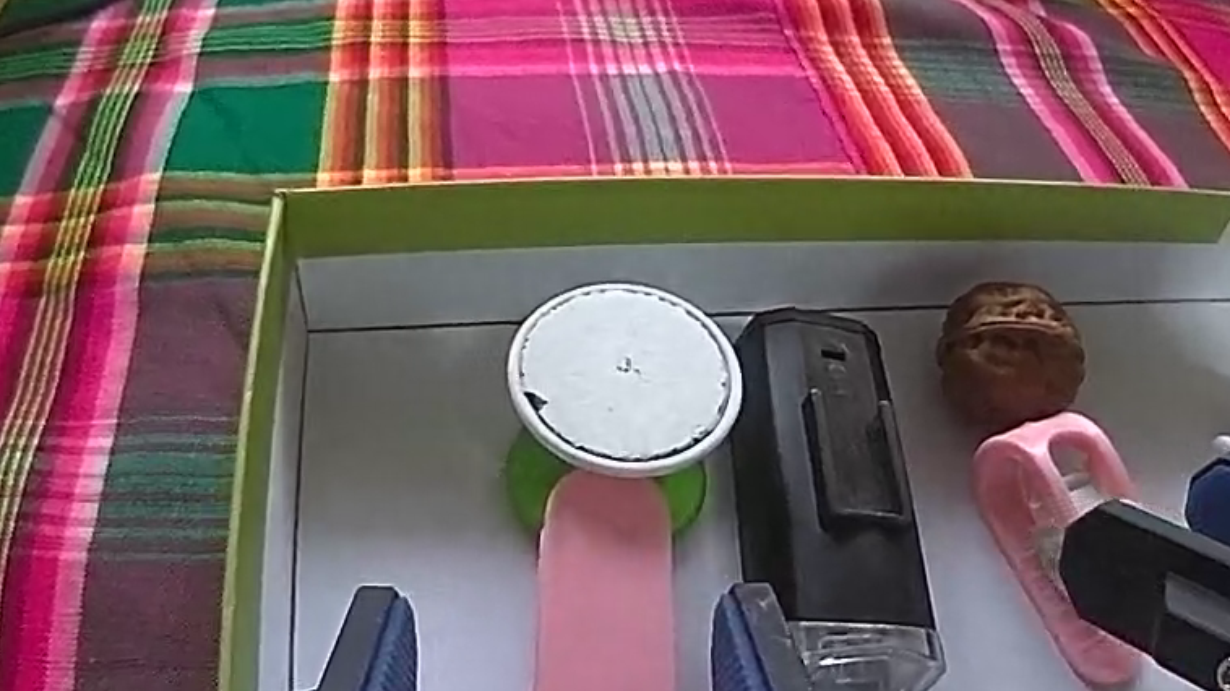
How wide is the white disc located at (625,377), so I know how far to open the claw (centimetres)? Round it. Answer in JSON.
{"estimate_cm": 3}

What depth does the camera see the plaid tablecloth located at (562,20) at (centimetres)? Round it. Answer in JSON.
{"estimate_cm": 27}

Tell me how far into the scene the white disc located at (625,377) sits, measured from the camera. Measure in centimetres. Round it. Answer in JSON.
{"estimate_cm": 14}

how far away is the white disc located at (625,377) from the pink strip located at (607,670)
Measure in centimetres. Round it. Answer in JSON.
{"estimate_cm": 4}

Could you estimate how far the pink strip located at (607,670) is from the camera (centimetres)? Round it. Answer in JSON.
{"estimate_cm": 12}

